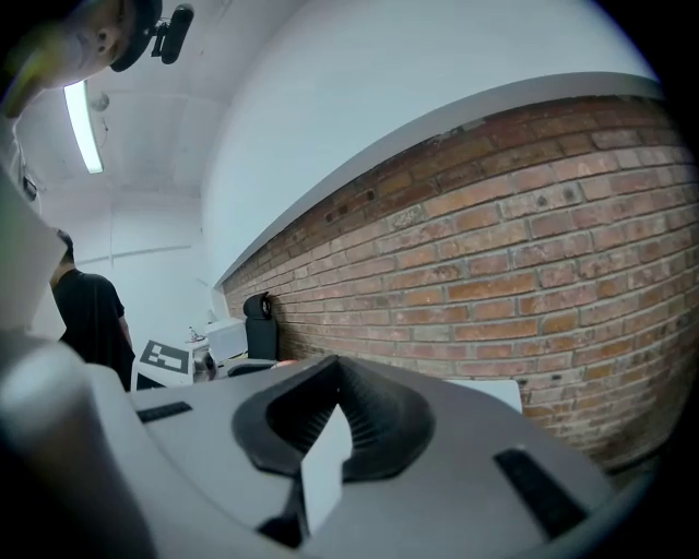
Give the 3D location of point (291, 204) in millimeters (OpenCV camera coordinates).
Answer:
(-190, -253, 523)

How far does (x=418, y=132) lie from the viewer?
29.3 centimetres

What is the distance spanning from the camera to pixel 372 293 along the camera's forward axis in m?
0.549

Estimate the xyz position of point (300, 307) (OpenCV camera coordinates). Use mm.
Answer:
(-232, 147, 816)

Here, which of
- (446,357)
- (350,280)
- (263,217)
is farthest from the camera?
(263,217)

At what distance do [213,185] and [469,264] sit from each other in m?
2.086

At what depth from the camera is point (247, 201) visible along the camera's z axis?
0.745m

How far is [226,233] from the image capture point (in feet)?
3.462

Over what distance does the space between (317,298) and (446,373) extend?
0.570m

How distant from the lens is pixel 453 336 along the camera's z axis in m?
0.401

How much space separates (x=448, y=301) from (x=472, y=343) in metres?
0.136

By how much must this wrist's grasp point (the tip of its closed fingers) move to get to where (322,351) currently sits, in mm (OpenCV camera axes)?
(-110, 301, 657)

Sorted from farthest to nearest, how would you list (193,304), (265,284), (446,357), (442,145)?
(193,304), (265,284), (446,357), (442,145)

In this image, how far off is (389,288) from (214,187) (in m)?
1.841

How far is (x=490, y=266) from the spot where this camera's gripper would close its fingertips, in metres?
0.424

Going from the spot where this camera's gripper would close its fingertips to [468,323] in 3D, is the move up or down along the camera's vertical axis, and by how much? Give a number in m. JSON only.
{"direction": "down", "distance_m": 0.067}

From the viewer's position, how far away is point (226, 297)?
6.221ft

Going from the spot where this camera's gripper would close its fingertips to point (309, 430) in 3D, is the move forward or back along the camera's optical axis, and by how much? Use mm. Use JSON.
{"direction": "back", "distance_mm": 36}

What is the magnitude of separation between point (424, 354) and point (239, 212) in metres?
1.130

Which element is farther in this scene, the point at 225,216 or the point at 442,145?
the point at 225,216

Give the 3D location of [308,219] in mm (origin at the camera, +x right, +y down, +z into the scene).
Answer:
(-164, -252, 680)

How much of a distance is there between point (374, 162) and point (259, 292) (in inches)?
43.42

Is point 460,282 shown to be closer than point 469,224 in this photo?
No

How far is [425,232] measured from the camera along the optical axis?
41.3cm

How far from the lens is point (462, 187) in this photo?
331 mm

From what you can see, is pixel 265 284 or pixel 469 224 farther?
pixel 265 284

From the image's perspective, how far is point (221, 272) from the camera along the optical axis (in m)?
1.321
